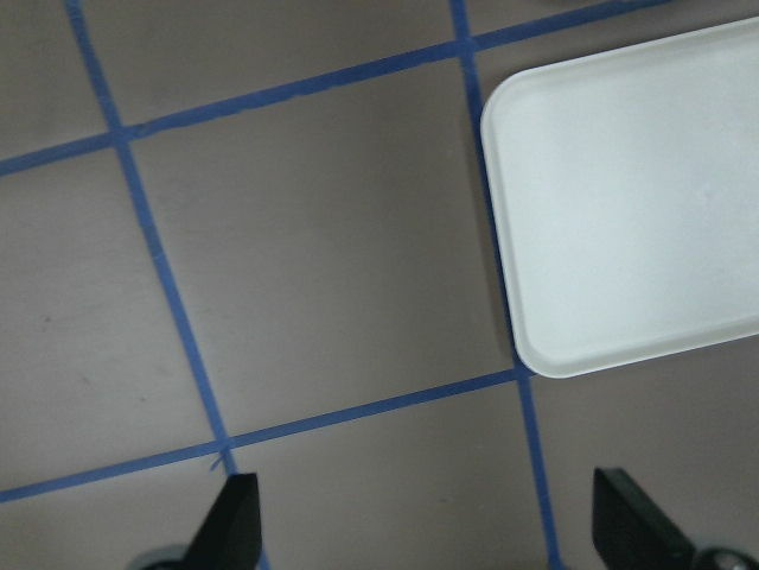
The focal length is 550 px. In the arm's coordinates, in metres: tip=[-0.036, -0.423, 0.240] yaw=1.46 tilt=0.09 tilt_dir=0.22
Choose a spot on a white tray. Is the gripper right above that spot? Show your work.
White tray: at (623, 151)
Going straight down, the gripper lands at: (388, 296)
Offset right in the picture ≈ 0.167 m
Offset up in the picture ≈ 0.100 m
Picture right, in the arm's axes = (cos(yaw), sin(yaw)) = (cos(1.46), sin(1.46)) = (0.111, 0.994)
Picture up, in the arm's axes = (-sin(yaw), cos(yaw)) = (-0.994, 0.111)
Move = offset right * picture right + offset up * picture up = 0.167 * (0.111, 0.994) + 0.100 * (-0.994, 0.111) = (-0.081, 0.177) m
Target = tip + move = (-0.036, -0.423) + (-0.081, 0.177) = (-0.117, -0.246) m
Distance to move = sqrt((-0.081)^2 + 0.177^2) = 0.195 m
Lined up (within 0.02 m)? 0.195 >= 0.02, so no
